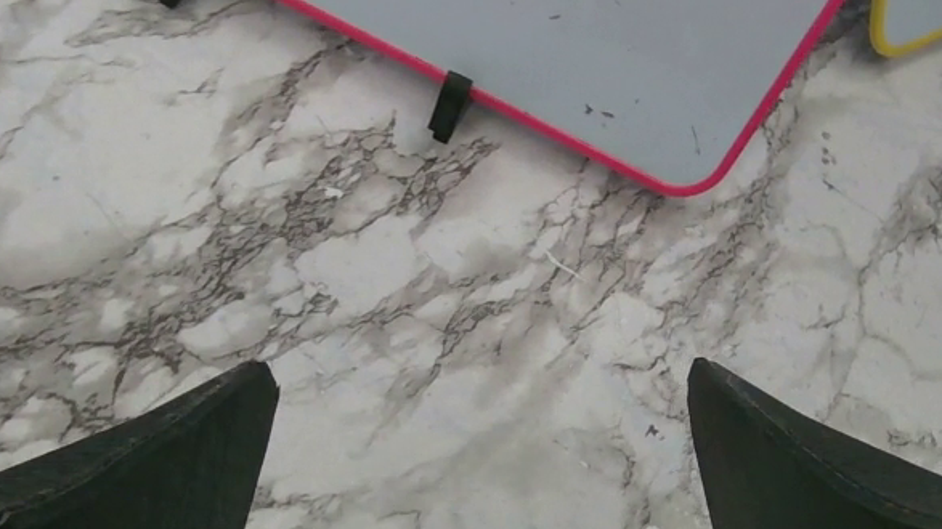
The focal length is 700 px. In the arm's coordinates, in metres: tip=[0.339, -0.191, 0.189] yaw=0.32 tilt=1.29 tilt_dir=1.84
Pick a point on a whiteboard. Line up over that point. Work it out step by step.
Whiteboard: pixel (626, 13)
Spot straight below the gripper: (419, 489)
Gap right in the picture: about 0.078 m
Gap up in the picture: about 0.205 m
Picture right, in the arm's axes = (cos(yaw), sin(yaw)) = (cos(0.32), sin(0.32)) = (0.949, 0.315)
Picture up, in the arm's axes = (-sin(yaw), cos(yaw)) = (-0.315, 0.949)
Move = gap right * picture right + gap up * picture up = 0.078 * (0.949, 0.315) + 0.205 * (-0.315, 0.949) = (0.009, 0.219) m
Target = tip + move = (0.339, -0.191) + (0.009, 0.219) = (0.348, 0.028) m
Length of the move = sqrt(0.009^2 + 0.219^2) = 0.219 m
Lined up before the move (within 0.02 m)? 0.219 >= 0.02, so no
